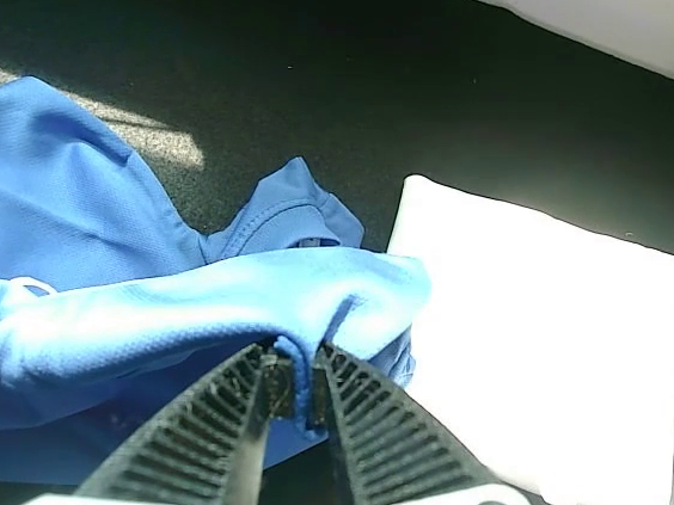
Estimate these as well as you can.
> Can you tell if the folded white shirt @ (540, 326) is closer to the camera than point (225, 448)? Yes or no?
No
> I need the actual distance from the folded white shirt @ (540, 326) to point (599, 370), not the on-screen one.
1.4 in
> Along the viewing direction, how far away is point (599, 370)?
11.1 in
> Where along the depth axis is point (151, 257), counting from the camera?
9.8 in
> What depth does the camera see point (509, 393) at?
10.4 in
